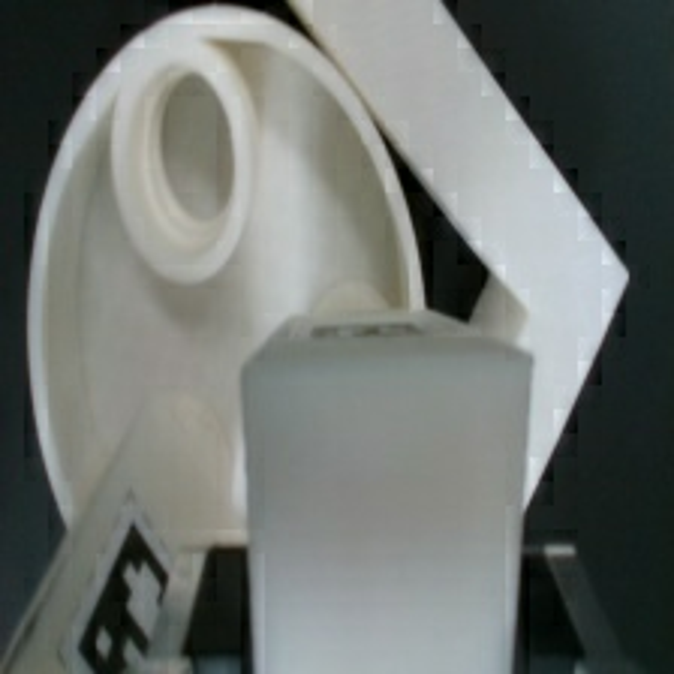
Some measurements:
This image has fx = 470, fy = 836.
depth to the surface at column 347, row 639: 8 cm
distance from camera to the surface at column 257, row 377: 7 cm
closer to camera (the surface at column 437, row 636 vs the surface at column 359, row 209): the surface at column 437, row 636
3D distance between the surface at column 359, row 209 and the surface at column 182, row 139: 5 cm
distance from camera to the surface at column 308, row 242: 14 cm
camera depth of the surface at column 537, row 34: 14 cm
